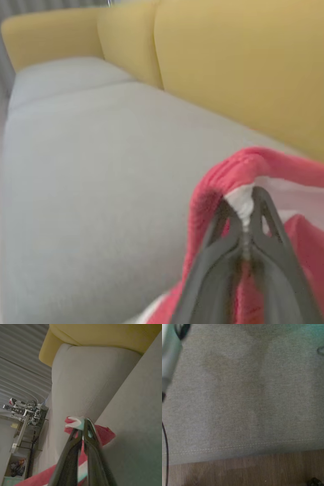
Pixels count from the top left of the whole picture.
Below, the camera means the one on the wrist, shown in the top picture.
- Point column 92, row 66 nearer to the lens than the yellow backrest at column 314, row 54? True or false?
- False
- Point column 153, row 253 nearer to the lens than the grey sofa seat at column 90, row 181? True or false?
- True
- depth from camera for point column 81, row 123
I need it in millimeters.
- Approx. 904 mm
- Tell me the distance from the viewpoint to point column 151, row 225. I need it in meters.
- Approx. 0.48 m
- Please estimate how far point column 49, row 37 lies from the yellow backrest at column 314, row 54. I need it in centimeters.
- Approx. 215 cm
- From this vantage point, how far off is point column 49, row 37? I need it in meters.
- Approx. 2.31 m
